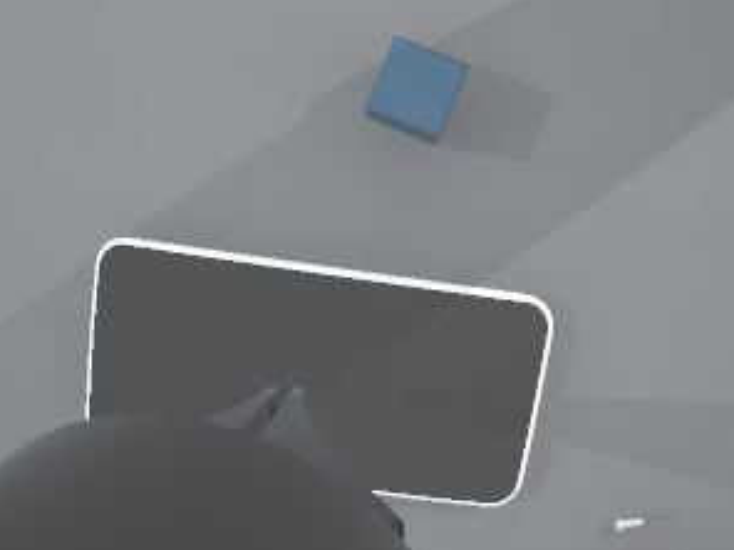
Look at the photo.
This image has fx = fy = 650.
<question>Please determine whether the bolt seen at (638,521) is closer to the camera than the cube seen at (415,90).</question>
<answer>No</answer>
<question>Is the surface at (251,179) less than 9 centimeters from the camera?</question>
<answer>No</answer>
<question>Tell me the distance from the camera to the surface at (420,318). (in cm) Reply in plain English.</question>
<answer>About 19.2 centimeters.</answer>
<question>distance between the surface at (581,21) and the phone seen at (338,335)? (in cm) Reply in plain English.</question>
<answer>Estimated: 12.5 centimeters.</answer>
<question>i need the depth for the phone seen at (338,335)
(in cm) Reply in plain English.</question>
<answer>Around 19.3 centimeters.</answer>
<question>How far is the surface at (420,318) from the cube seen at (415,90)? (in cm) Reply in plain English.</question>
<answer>I'd say 6.6 centimeters.</answer>
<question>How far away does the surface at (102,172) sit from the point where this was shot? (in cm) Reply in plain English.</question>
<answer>It's about 19.8 centimeters away.</answer>
